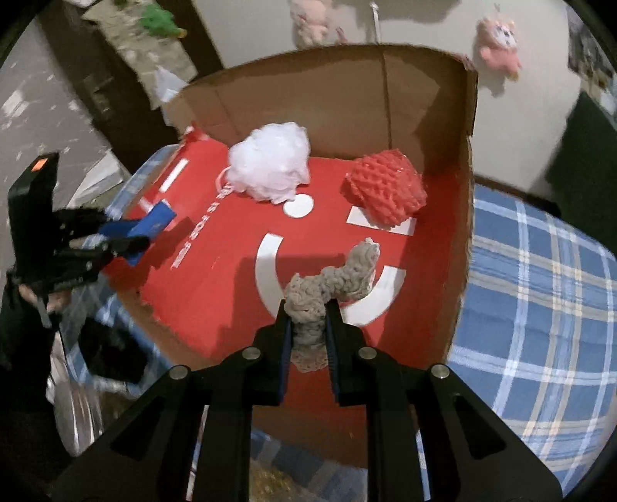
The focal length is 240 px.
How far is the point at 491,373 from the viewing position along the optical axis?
0.388ft

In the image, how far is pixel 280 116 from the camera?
0.807 feet

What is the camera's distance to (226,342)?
186 millimetres

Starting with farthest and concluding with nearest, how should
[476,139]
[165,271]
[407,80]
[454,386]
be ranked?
[476,139] → [165,271] → [407,80] → [454,386]

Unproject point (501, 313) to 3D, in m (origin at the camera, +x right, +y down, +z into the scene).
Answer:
(0.158, 0.054, 0.138)

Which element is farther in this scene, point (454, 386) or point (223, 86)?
point (223, 86)

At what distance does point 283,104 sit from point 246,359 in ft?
0.821

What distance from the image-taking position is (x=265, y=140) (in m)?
0.216

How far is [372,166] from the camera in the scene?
0.187 meters

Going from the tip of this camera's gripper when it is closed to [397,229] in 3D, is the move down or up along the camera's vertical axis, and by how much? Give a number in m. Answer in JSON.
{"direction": "up", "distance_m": 0.052}

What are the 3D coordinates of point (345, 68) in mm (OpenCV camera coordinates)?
(34, -157, 166)

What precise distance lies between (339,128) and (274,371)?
235mm

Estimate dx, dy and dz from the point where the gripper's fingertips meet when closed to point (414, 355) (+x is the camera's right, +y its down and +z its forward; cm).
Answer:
(7.0, 3.5, 0.4)

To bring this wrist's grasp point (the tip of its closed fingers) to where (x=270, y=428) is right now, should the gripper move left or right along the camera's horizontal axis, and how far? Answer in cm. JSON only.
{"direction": "left", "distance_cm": 2.3}

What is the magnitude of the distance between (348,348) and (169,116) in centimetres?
35.5

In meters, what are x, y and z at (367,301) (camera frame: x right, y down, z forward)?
(0.047, 0.042, 0.177)

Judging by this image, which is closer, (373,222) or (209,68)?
(373,222)

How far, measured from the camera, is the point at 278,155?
0.708 feet

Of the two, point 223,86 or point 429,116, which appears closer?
point 429,116

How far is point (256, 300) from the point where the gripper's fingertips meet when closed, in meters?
0.086

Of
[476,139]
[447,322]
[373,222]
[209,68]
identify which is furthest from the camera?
[209,68]

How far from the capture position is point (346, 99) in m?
0.194

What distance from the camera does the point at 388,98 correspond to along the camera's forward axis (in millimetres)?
173

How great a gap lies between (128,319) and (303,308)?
265 millimetres

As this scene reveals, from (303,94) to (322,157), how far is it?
0.086m

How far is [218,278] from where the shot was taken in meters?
0.224

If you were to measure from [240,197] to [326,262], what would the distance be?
0.144 metres
